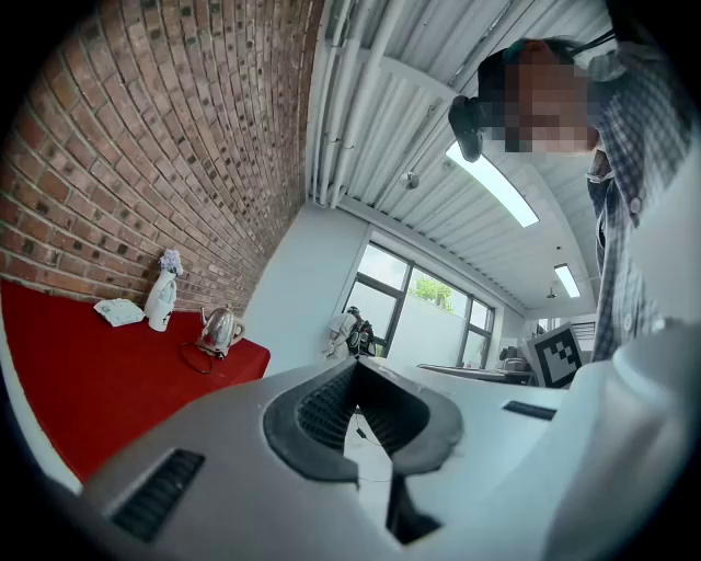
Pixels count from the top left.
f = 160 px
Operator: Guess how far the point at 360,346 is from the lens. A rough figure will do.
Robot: 65 inches
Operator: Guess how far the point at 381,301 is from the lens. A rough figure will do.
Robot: 103 inches
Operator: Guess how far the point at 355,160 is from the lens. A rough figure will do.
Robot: 70 inches
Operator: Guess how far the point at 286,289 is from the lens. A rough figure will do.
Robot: 80 inches
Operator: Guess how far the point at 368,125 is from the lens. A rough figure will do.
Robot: 52 inches
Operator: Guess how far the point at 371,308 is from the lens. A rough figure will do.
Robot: 101 inches
